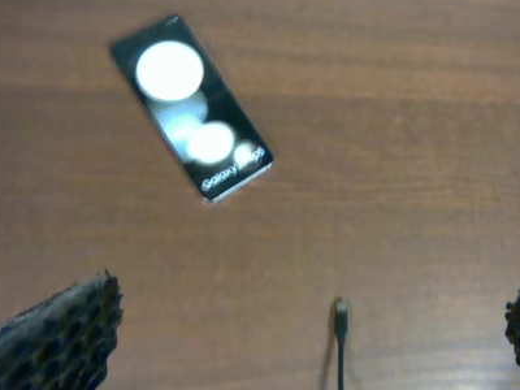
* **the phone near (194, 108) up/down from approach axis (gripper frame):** down 5 cm
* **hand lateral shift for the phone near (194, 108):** left 11 cm
